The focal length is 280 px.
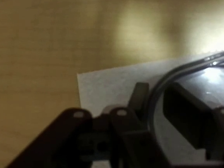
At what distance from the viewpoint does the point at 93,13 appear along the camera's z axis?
0.619 ft

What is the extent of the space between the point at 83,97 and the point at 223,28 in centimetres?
10.0

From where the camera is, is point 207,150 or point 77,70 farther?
point 77,70

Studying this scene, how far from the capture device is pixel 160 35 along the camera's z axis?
0.184 meters

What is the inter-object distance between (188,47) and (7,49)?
123mm

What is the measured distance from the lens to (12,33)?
0.196 metres

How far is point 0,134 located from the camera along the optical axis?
0.198 meters

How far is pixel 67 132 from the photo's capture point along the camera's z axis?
0.364 feet

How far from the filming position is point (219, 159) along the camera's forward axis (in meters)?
0.092

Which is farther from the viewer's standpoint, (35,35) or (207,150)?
(35,35)

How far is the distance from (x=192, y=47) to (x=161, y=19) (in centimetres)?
2.7

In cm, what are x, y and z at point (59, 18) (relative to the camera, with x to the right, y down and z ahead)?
(-3.6, -4.5, 19.2)

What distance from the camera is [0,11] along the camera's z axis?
0.645ft

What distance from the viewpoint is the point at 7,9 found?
7.71 inches

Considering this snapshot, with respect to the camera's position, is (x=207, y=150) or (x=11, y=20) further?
(x=11, y=20)

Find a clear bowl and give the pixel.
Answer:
(219, 86)

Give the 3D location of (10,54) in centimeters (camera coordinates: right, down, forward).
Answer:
(-7.1, -2.0, 19.6)
